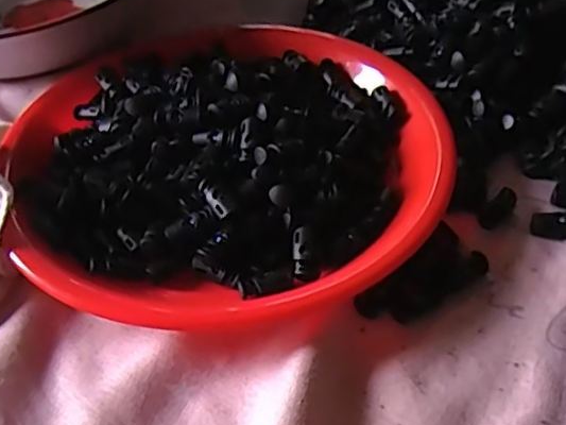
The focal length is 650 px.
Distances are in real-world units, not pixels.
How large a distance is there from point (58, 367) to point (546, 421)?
22.3cm

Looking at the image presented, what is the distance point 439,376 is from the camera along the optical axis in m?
0.30

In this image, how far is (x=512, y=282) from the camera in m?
0.34

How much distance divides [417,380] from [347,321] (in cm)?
4.4

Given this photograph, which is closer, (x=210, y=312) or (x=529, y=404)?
(x=529, y=404)

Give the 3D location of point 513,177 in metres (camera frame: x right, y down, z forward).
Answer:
(0.133, -0.020, 0.383)

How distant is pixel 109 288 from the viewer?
32.1 centimetres

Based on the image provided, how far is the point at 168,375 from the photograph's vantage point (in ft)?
0.98

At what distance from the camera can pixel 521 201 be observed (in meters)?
0.37

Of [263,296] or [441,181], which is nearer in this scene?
[263,296]

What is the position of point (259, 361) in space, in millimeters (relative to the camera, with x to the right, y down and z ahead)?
(-11, 71, 307)

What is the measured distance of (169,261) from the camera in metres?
0.33

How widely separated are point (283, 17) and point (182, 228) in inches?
10.22

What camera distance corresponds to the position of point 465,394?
0.29 m

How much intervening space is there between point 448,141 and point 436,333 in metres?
0.12

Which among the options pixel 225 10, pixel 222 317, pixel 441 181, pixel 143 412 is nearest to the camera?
pixel 143 412

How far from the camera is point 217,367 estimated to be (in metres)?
0.30

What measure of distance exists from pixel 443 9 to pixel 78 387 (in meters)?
0.34

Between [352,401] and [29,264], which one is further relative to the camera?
[29,264]

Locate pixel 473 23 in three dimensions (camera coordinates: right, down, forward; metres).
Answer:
(0.123, -0.122, 0.434)

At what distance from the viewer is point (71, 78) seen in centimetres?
42.3

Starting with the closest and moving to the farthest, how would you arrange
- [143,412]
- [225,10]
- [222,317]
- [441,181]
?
[143,412] → [222,317] → [441,181] → [225,10]

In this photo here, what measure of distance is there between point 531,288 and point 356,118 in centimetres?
14.1
